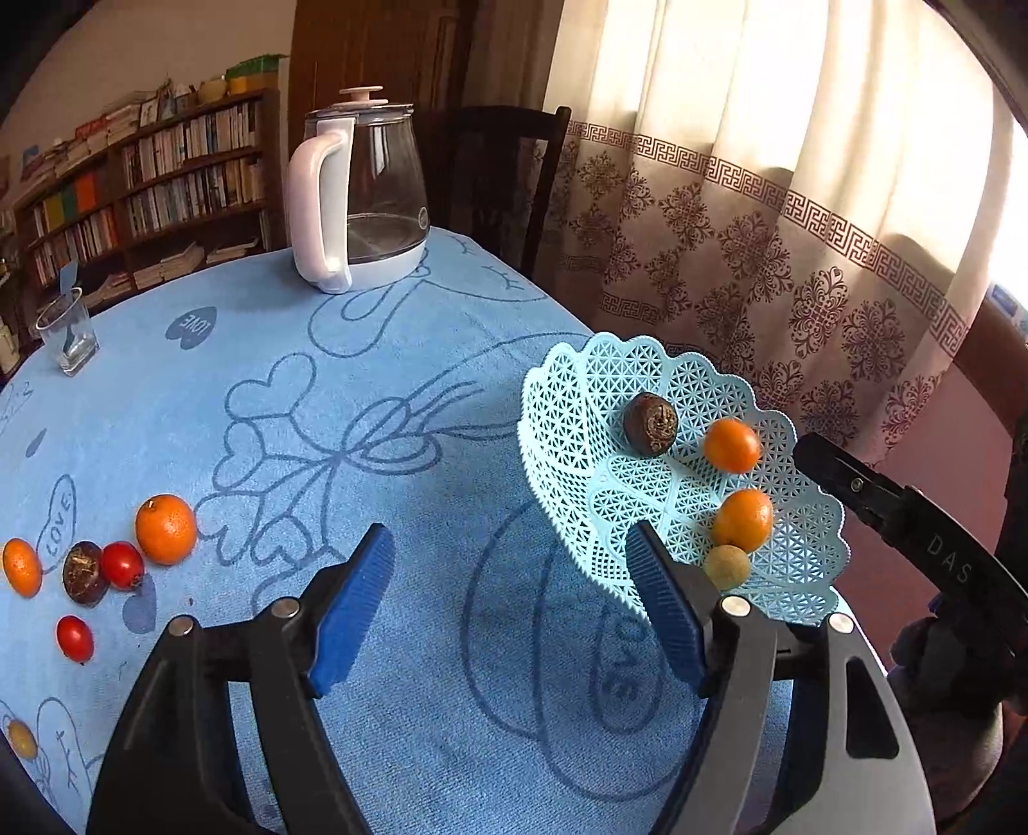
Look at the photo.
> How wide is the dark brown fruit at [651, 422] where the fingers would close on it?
about 4.1 centimetres
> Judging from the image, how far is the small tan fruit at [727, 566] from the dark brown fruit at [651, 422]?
about 10.3 centimetres
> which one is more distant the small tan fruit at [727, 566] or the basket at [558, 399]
the basket
